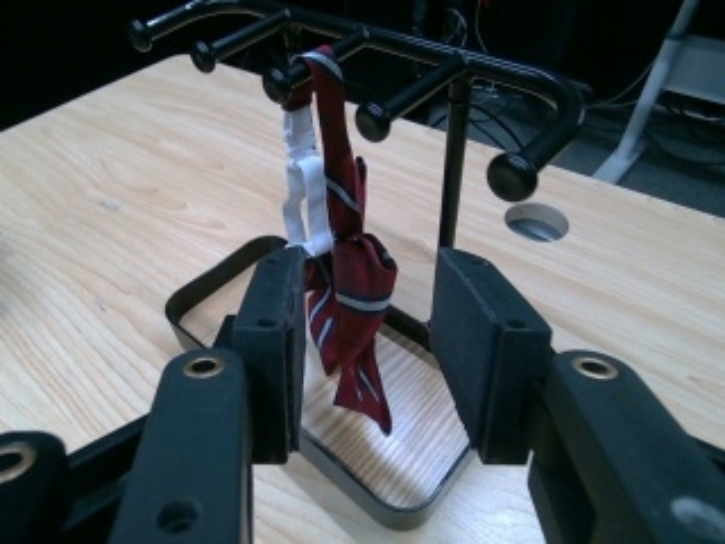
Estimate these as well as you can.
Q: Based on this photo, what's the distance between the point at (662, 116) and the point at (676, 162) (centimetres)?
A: 29.2cm.
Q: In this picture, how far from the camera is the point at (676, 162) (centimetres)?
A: 161.2cm.
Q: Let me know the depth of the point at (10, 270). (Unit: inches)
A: 14.7in.
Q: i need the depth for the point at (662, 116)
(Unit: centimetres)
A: 180.8cm.
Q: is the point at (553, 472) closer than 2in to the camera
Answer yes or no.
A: No.
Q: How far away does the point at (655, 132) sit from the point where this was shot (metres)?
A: 1.736m.
